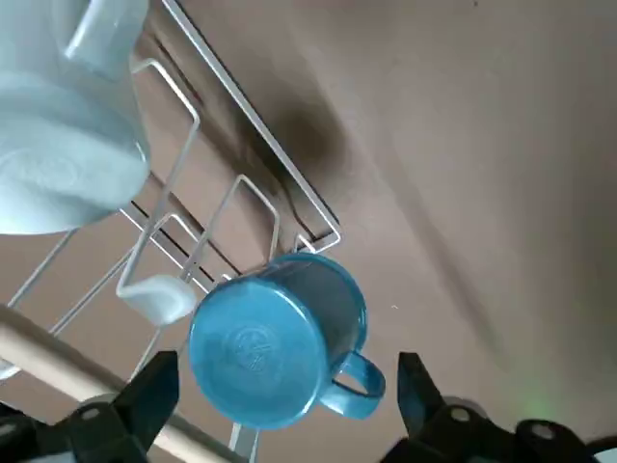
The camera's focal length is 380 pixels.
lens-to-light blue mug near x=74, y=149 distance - 10 centimetres
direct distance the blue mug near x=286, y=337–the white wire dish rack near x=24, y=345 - 9 centimetres
